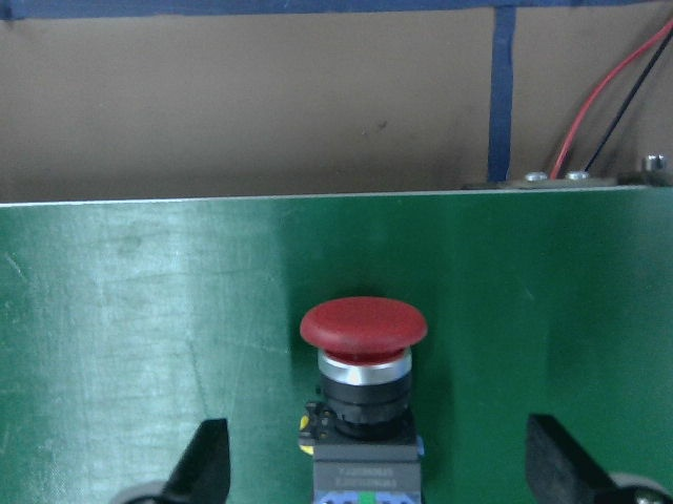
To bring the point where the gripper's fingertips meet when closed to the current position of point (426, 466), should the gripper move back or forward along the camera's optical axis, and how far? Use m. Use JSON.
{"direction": "forward", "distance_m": 0.021}

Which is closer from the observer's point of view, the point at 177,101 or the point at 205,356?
the point at 205,356

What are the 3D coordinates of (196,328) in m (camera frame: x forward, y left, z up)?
(0.179, 0.052, -0.028)

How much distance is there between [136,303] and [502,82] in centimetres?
18.6

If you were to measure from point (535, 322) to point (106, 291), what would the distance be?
0.508 feet

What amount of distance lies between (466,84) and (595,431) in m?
0.16

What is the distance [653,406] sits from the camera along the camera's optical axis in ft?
0.57

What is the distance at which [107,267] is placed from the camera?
0.18 m

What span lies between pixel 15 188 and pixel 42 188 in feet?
0.05

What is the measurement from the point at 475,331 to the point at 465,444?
0.04 meters

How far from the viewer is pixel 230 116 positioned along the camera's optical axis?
0.23 m

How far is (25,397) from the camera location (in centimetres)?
18.5

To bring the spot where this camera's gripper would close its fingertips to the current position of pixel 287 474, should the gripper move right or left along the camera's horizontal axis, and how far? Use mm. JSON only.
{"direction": "left", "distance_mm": 31}

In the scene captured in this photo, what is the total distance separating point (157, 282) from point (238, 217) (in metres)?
0.04

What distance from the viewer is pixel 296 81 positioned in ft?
0.76

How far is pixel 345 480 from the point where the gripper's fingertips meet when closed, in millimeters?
19

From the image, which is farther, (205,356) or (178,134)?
(178,134)

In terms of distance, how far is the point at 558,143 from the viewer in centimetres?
23.1

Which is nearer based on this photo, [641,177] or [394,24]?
[641,177]

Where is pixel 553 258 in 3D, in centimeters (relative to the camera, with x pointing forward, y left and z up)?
(17.0, -7.5, -0.2)

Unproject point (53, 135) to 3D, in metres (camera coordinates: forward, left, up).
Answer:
(0.239, 0.140, 0.057)

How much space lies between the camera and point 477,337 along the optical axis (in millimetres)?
175

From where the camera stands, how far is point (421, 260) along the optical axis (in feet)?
0.56

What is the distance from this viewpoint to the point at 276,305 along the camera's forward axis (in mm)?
177

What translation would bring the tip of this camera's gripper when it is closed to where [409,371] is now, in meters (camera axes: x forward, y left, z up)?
(0.001, -0.012, 0.018)
